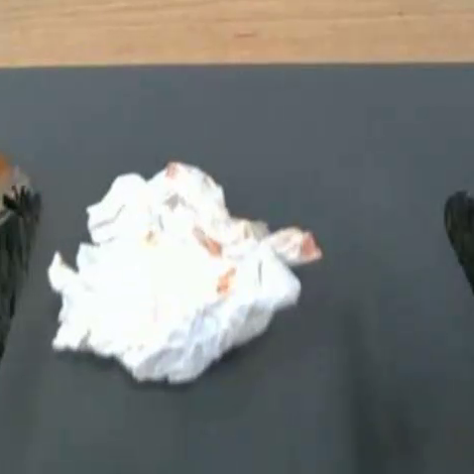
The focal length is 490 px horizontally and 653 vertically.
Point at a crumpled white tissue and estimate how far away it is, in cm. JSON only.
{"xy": [180, 271], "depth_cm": 15.5}
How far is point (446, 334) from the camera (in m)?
0.159
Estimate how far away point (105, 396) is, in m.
0.162
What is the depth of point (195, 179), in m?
0.172
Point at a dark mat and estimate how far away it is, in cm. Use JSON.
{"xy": [344, 137], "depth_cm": 21.2}
